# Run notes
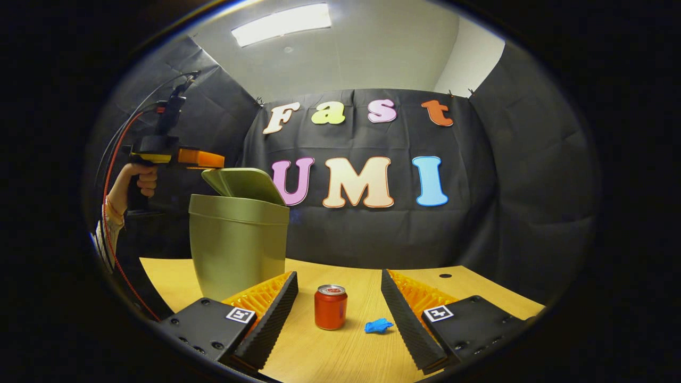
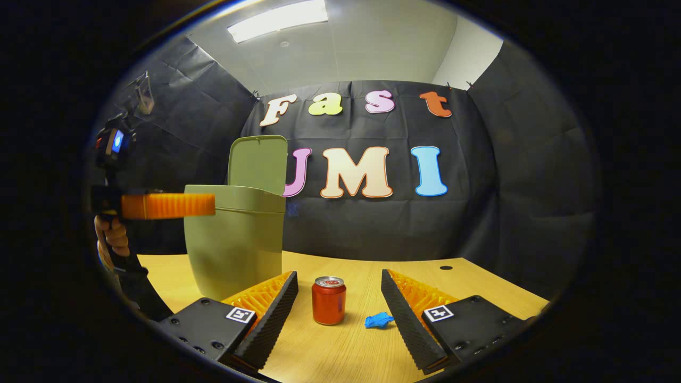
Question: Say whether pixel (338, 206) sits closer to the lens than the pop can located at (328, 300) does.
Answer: Nope

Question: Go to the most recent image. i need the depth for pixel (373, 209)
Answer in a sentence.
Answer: Seen from the camera, pixel (373, 209) lies at a depth of 84.4 centimetres.

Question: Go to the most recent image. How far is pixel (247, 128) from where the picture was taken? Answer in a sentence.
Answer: The distance from the camera to pixel (247, 128) is 119.3 centimetres.

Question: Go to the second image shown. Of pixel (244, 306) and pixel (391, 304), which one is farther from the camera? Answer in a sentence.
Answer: Of pixel (391, 304) and pixel (244, 306), the one with the larger depth is pixel (391, 304).

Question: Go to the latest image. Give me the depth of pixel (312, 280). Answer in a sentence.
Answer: The z-distance from the camera to pixel (312, 280) is 55.9 centimetres.

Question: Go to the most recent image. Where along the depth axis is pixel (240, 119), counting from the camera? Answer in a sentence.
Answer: Along the camera's viewing axis, pixel (240, 119) is 113.5 centimetres out.

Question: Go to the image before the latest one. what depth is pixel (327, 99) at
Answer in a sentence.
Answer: Pixel (327, 99) sits 119.2 centimetres from the camera.

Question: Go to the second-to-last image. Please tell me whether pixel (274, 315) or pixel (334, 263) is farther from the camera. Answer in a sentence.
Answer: Between pixel (274, 315) and pixel (334, 263), the one lying at greater depth is pixel (334, 263).

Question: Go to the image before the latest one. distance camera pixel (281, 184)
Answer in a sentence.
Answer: From the lens, pixel (281, 184) is about 103.3 centimetres away.

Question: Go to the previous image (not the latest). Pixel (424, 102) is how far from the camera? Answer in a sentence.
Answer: The estimated depth of pixel (424, 102) from the camera is 98.1 centimetres.

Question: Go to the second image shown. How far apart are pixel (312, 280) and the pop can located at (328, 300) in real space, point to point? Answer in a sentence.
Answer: As the crow flies, pixel (312, 280) to the pop can located at (328, 300) is 34.0 centimetres.

